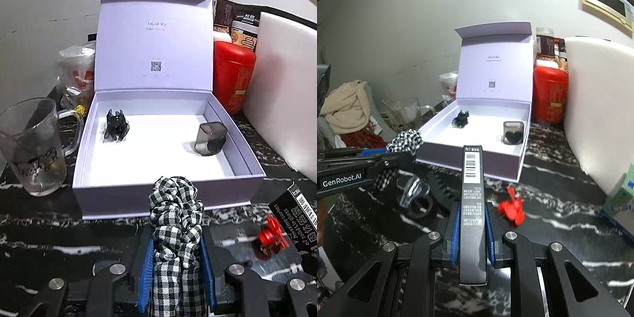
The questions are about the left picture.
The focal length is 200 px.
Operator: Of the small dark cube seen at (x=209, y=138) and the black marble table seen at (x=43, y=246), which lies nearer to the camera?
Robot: the black marble table
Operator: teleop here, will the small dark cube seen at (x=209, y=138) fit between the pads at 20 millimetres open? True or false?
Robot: false
